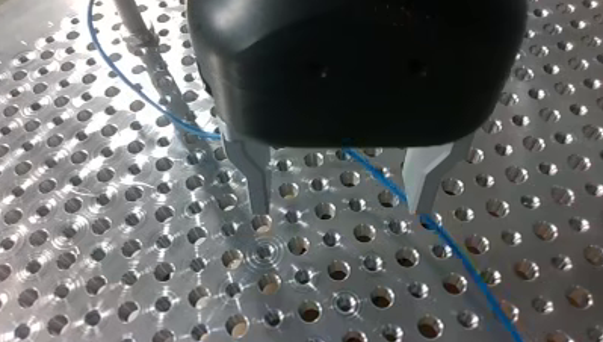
Question: Distance of the table at (92, 258) from the lens, in inches?
Answer: ~7.9 inches.

Question: Need depth of the post at (130, 18) from the camera. I need it in inches.
Answer: ~10.5 inches.

Question: camera to the spot at pixel (79, 221) distance pls
I need it in inches.
Answer: ~8.3 inches.

Question: How far does the table at (92, 258) sit from the post at (130, 18), in inches?
Answer: ~5.6 inches.

Question: Check whether the distance from the camera to the spot at pixel (53, 27) exceeds 7 inches.
Answer: Yes.

Question: If I'm looking through this camera, how far away is the spot at pixel (247, 245), in inches?
Answer: ~7.7 inches.

Question: Tell me: the spot at pixel (281, 208) or the spot at pixel (52, 76), which is nearer the camera?
Answer: The spot at pixel (281, 208).

